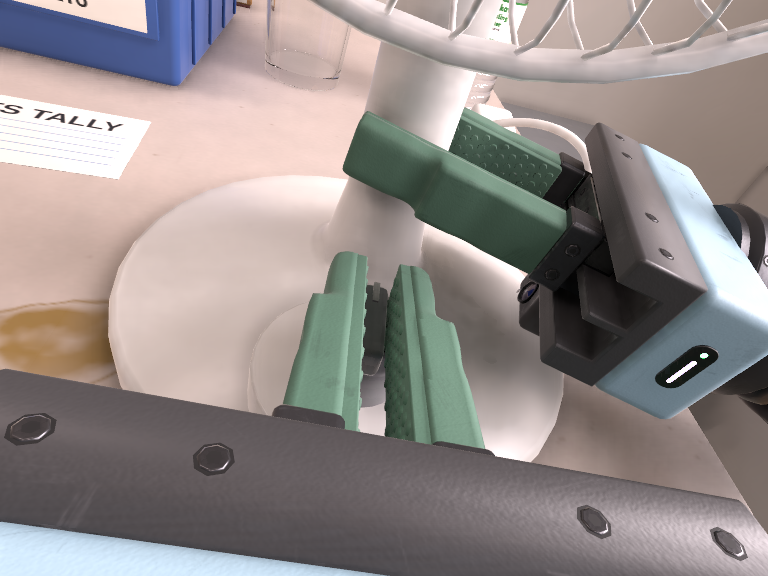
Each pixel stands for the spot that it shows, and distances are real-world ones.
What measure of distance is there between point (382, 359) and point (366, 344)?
1.4cm

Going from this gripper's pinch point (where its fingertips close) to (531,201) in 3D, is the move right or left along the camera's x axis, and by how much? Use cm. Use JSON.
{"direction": "right", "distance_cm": 5.0}

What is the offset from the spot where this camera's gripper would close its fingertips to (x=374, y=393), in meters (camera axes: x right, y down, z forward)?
(0.000, 0.034, -0.008)

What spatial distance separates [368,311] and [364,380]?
2.1 centimetres

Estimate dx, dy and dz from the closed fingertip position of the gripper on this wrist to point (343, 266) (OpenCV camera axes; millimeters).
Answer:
(-9, -5, -17)

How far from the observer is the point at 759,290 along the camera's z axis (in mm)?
131

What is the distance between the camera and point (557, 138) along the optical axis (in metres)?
0.82

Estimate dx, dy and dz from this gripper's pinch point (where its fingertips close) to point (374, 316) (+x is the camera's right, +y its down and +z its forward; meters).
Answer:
(0.000, 0.010, -0.010)

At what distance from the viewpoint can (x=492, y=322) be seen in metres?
0.21

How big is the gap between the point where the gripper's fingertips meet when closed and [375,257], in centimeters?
3.4

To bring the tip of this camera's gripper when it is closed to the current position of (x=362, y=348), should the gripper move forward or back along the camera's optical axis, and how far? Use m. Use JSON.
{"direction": "back", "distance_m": 0.046}

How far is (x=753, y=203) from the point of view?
3.452 ft

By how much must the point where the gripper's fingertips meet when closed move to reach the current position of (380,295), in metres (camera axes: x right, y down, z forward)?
(0.001, 0.003, -0.002)

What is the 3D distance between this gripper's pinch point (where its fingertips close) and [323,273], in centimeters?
4.3

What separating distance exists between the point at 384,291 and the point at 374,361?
2.8 centimetres

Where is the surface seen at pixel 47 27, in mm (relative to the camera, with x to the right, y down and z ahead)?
(-239, -185, 330)

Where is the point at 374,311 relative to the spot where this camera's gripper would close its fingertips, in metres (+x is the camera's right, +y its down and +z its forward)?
(0.000, 0.008, -0.008)

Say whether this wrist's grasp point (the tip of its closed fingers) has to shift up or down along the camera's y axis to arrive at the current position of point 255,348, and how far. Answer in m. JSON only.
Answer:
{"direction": "down", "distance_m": 0.021}

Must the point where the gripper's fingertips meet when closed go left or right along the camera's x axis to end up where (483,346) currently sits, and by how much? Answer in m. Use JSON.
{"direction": "right", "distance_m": 0.045}

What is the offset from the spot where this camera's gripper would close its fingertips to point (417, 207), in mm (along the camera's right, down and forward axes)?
(14, -26, 2)
